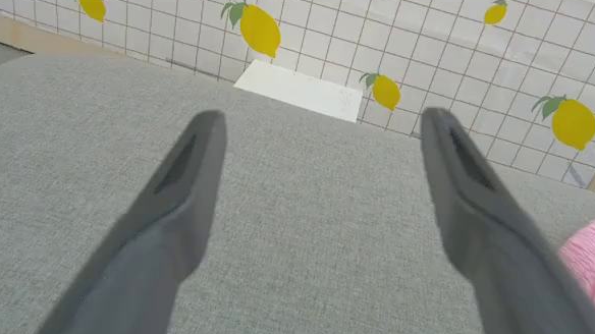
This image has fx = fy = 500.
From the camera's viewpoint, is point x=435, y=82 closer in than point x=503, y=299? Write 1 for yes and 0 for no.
0

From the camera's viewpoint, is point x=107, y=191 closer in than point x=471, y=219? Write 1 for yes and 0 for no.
0

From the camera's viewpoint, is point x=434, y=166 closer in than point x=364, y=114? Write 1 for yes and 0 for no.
1

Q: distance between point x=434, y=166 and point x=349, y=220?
8.6 inches.

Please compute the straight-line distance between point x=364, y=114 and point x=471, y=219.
34.9 inches.

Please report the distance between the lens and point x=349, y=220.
12.3 inches.

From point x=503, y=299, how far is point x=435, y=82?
34.2 inches.

